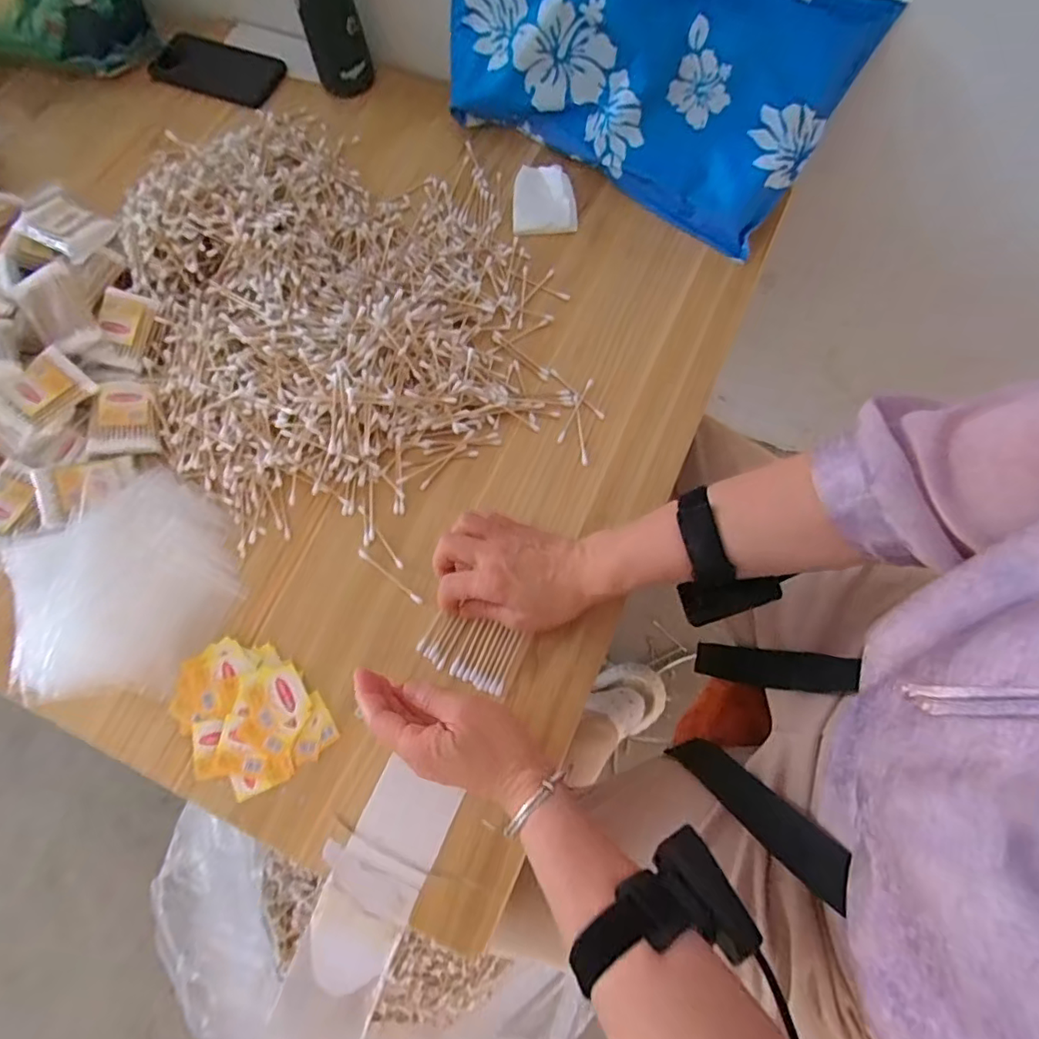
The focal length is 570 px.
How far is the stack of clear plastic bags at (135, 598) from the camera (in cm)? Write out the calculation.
Edge pixels: (4, 574), (240, 575)
Real size: about 18.8 cm
Size in the image = sqrt((240 - 4)^2 + (575 - 574)^2) = 236 px
Distance = focal length * real size / size in the image = 570 * 18.8 / 236 = 45.4 cm
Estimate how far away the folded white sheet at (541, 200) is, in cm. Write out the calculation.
Edge pixels: (545, 165), (545, 234)
Real size: about 7.0 cm
Size in the image = 234 - 165 = 69 px
Distance = focal length * real size / size in the image = 570 * 7.0 / 69 = 57.8 cm
